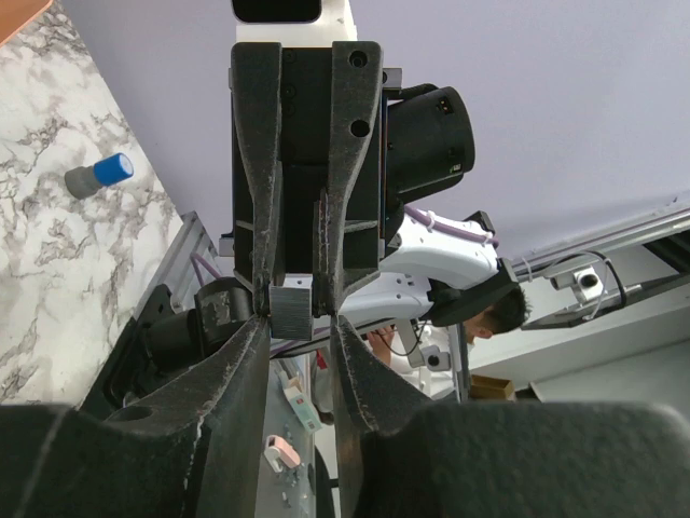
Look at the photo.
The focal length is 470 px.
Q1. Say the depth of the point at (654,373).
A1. It's 351.1 cm away.

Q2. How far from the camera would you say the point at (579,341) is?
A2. Roughly 356.7 cm.

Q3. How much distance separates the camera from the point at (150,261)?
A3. Looks like 59.6 cm.

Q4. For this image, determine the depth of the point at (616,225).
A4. Its depth is about 85.2 cm.

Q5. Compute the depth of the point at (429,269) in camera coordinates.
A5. 45.5 cm from the camera.

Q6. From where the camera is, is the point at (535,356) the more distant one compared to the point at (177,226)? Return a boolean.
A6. true

